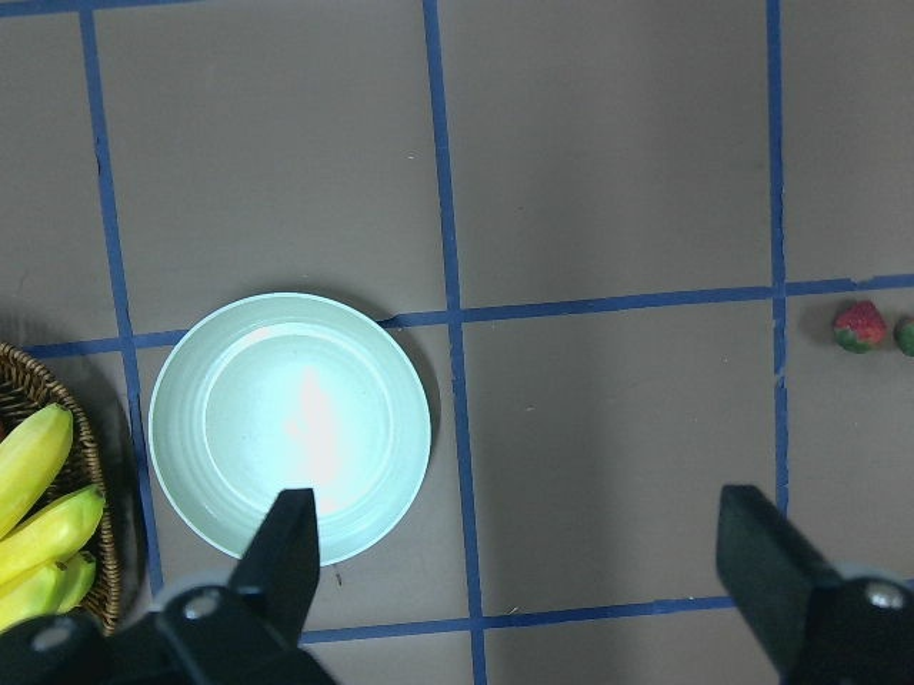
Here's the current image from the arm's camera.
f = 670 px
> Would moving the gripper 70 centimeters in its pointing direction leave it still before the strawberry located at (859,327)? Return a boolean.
False
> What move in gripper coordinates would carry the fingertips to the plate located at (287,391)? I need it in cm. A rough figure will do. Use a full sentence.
It's 15 centimeters left, 7 centimeters down and 32 centimeters forward in the gripper's frame.
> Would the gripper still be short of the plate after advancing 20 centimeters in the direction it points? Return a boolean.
True
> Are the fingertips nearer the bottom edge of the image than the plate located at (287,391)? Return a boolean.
True.
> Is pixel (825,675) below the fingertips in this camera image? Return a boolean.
True.
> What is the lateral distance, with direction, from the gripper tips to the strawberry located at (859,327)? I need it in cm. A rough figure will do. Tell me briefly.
Estimate: 25 centimeters right.
